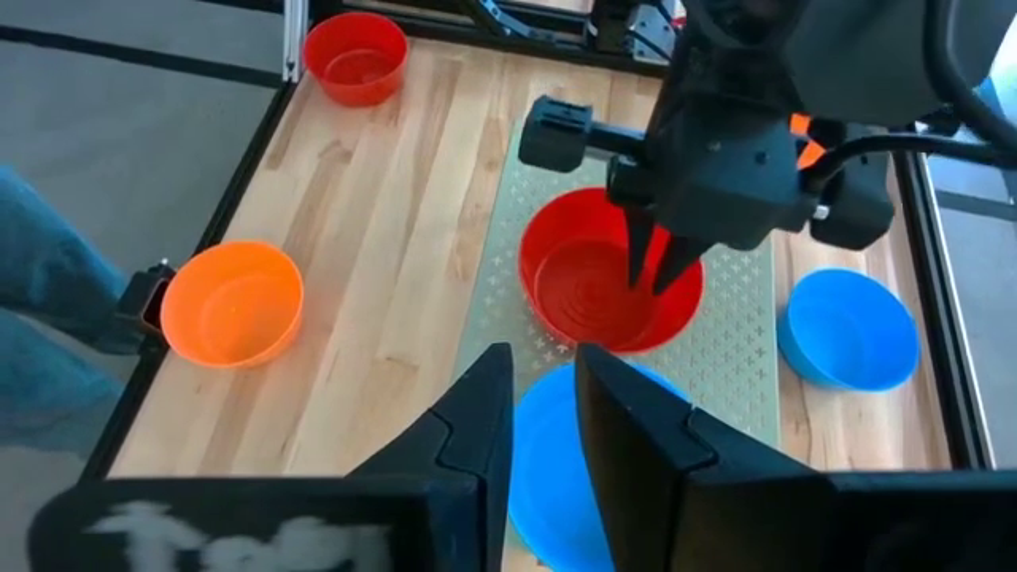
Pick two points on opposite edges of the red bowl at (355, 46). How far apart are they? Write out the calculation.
Physical size ~ 11.6 cm
Edge pixels: (304, 59), (406, 59)
Apparent size = 406 - 304 = 102 px
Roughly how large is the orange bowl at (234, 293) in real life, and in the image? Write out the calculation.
Physical size ~ 11.3 cm
Edge pixels: (232, 242), (232, 366)
Apparent size = 366 - 242 = 124 px
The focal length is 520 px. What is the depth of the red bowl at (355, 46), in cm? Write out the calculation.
Depth = focal length * physical size / apparent size = 520 * 11.6 / 102 = 59.1 cm
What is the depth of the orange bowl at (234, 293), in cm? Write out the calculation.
Depth = focal length * physical size / apparent size = 520 * 11.3 / 124 = 47.4 cm
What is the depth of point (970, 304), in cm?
152.9
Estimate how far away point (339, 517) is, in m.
0.036
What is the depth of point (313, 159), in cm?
57.3
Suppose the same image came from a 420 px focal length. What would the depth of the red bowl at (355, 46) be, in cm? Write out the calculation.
Depth = focal length * physical size / apparent size = 420 * 11.6 / 102 = 47.8 cm
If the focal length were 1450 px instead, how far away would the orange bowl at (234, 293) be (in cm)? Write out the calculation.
Depth = focal length * physical size / apparent size = 1450 * 11.3 / 124 = 132.1 cm
